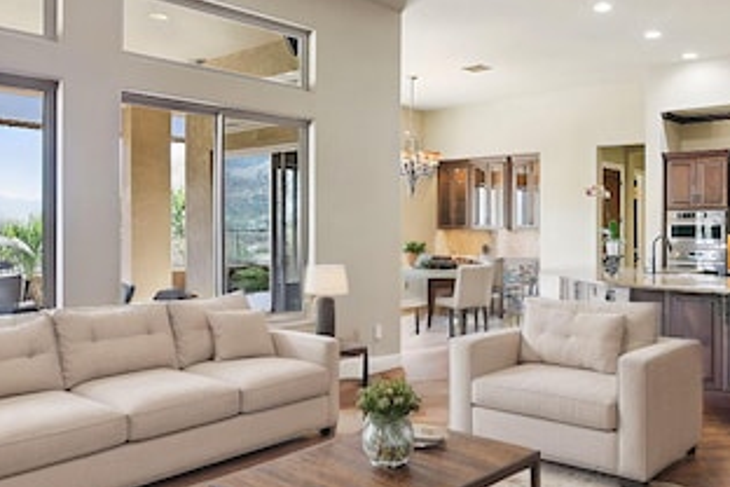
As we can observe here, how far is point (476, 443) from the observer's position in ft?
9.90

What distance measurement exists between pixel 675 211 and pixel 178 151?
6173 millimetres

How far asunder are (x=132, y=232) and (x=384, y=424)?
11.5 feet

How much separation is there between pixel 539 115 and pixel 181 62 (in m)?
6.98

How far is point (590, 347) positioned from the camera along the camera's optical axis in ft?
13.2

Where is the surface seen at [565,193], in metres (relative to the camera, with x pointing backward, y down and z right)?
(-10.71, -0.77, 3.08)

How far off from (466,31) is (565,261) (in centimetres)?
449

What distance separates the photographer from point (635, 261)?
11079 millimetres

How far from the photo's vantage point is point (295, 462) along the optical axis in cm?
284

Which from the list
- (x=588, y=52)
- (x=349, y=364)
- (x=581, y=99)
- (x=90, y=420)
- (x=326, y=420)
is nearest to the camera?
(x=90, y=420)

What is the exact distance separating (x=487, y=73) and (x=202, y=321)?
20.7ft

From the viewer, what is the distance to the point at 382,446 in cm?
273

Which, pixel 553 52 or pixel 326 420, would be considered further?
pixel 553 52

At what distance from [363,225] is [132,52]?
247 centimetres

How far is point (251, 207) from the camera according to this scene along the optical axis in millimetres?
6198

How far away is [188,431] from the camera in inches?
152

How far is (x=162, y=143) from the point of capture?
225 inches

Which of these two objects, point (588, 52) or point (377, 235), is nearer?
point (377, 235)

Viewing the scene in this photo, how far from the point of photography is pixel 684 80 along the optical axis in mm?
8707

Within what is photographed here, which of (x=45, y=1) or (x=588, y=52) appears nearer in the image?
(x=45, y=1)

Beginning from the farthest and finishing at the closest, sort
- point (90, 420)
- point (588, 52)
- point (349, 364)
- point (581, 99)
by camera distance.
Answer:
point (581, 99) > point (588, 52) > point (349, 364) > point (90, 420)

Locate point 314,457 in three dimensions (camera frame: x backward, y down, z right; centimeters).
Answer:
(-289, 85, -19)

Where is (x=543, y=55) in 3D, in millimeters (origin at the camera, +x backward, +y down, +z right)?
(-8528, -2292, 2193)
